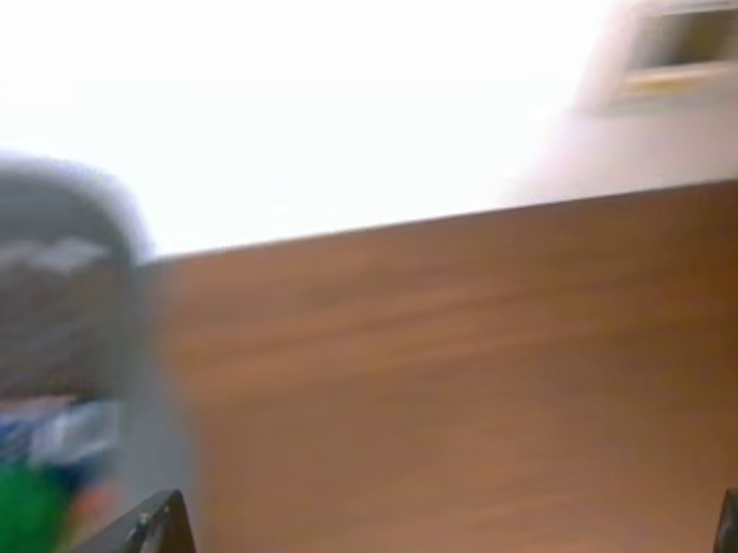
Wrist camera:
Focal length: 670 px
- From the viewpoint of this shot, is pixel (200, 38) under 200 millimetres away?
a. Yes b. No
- b
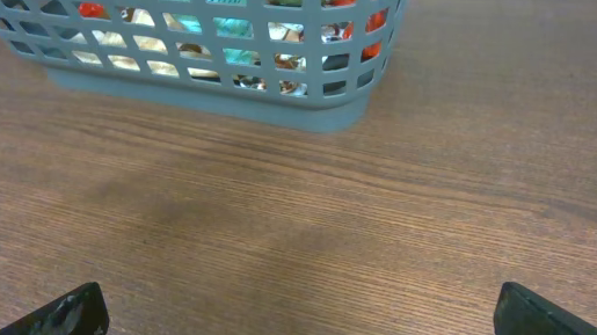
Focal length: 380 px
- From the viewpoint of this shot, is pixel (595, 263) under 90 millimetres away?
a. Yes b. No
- b
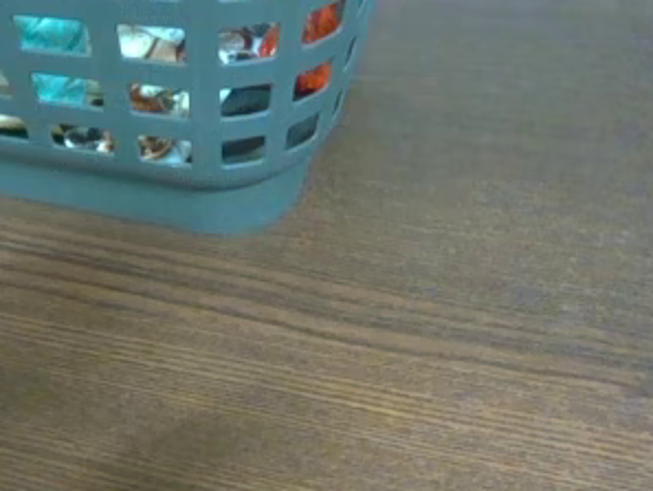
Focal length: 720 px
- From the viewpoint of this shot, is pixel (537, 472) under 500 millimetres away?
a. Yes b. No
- a
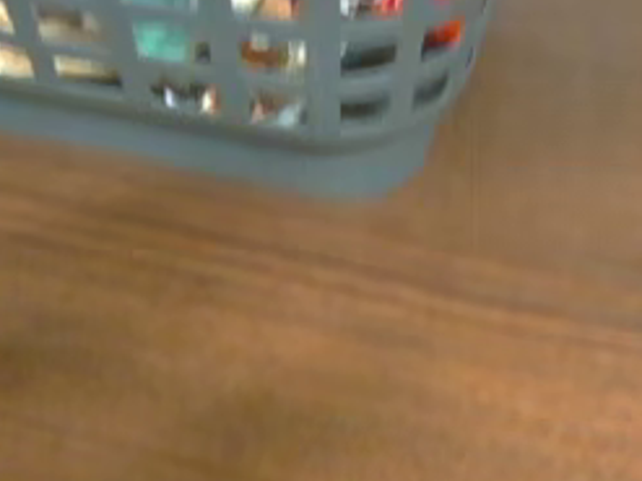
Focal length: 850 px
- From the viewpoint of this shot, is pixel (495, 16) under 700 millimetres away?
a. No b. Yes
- b
